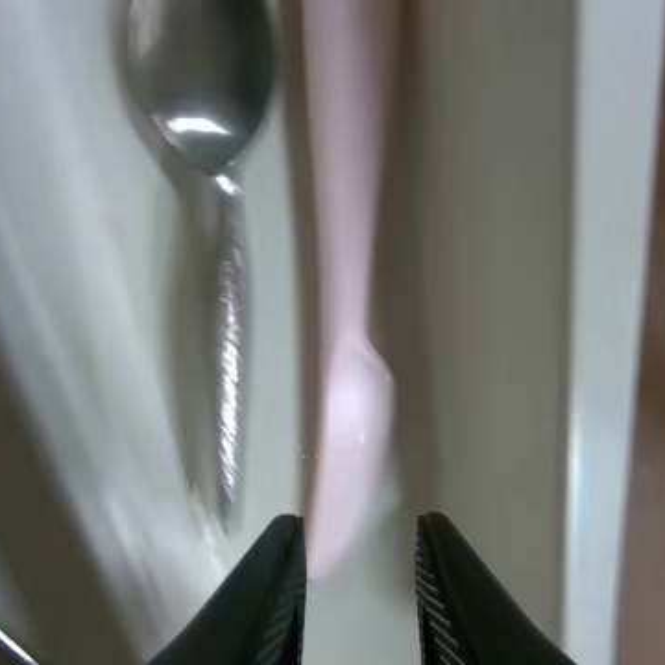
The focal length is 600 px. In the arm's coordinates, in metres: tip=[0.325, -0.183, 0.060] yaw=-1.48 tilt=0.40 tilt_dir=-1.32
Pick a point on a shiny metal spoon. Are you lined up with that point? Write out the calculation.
Shiny metal spoon: pixel (198, 39)
Where the gripper would land: (258, 367)
Error right in the image ≈ -0.008 m
Error up in the image ≈ 0.075 m
Image right, in the arm's axes = (cos(yaw), sin(yaw)) = (cos(-1.48), sin(-1.48)) = (0.091, -0.996)
Image up, in the arm's axes = (-sin(yaw), cos(yaw)) = (0.996, 0.091)
Move = error right × image right + error up × image up = -0.008 × (0.091, -0.996) + 0.075 × (0.996, 0.091) = (0.074, 0.015) m
Goal = tip + move = (0.325, -0.183) + (0.074, 0.015) = (0.399, -0.168) m
Distance to move = √(0.074² + 0.015²) = 0.076 m
Lined up (within 0.02 m)? 0.076 ≥ 0.02, so no
